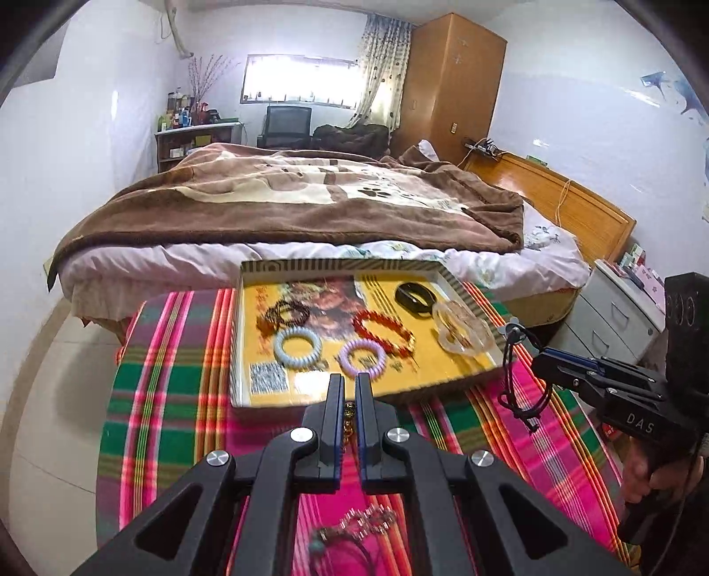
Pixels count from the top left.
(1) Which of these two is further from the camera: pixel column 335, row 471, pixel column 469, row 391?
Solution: Pixel column 469, row 391.
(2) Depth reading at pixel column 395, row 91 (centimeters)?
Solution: 198.0 centimeters.
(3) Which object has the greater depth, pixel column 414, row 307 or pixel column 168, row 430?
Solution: Pixel column 414, row 307.
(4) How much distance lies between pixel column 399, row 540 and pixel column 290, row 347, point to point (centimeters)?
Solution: 22.8 centimeters.
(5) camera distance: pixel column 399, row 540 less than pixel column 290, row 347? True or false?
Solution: True.
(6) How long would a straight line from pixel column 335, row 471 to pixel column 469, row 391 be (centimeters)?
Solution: 27.2 centimeters.
